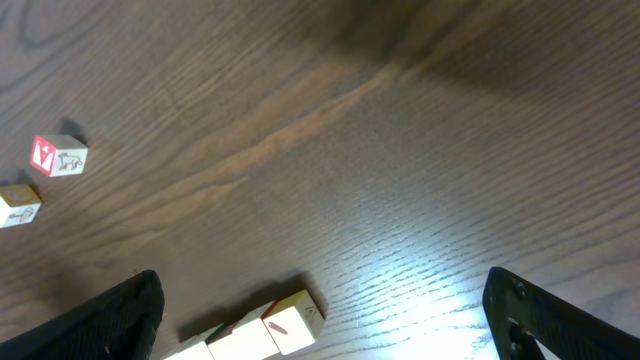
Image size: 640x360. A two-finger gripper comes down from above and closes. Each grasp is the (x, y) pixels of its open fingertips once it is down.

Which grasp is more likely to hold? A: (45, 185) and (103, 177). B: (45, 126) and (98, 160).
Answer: B

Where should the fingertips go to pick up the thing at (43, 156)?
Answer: [[44, 133], [92, 178]]

